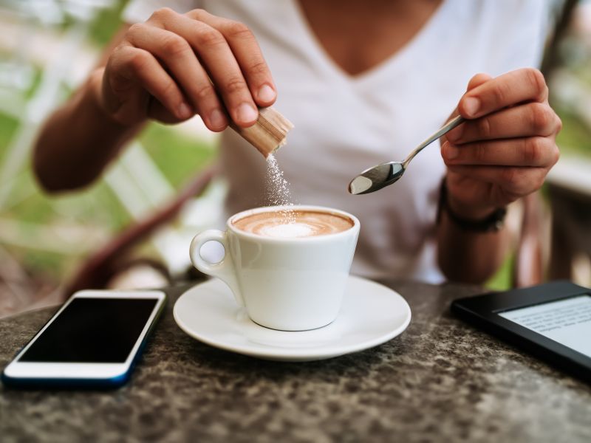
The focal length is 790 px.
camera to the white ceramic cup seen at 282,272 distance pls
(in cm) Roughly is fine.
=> roughly 47cm
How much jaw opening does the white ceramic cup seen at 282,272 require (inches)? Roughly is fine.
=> roughly 4in
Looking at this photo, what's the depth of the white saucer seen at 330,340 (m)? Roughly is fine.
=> roughly 0.47m
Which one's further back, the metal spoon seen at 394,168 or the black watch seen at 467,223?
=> the black watch
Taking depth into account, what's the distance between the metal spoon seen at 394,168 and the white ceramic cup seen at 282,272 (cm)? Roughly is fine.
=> roughly 12cm
